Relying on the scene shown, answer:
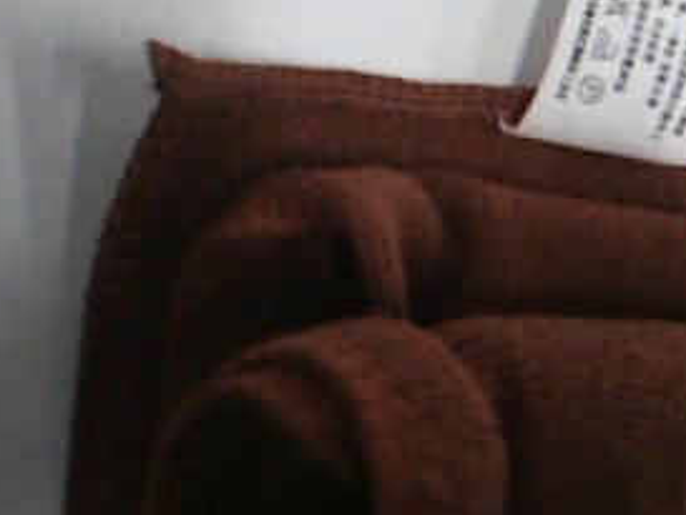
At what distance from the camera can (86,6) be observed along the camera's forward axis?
14.8cm

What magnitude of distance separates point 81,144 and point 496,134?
0.181 ft

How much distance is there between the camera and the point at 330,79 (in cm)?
15.6

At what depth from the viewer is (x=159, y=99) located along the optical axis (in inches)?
5.83

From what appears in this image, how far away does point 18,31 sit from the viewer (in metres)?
0.144

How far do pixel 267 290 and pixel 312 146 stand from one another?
23mm

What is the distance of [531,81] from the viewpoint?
0.172 metres

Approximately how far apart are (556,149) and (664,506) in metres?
0.056

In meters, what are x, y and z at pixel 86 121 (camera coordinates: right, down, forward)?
(-0.031, -0.016, 0.147)

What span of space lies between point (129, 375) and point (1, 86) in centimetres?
3.7

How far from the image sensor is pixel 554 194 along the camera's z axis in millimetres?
170

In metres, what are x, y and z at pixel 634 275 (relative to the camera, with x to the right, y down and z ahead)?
(0.039, 0.002, 0.168)

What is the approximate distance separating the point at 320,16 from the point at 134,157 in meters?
0.033

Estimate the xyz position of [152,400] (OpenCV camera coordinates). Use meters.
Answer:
(-0.022, 0.017, 0.143)

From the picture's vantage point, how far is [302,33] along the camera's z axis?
0.159 meters

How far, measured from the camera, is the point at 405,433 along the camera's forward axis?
0.108 meters

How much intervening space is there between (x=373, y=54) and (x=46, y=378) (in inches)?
2.33

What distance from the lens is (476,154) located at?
165 millimetres
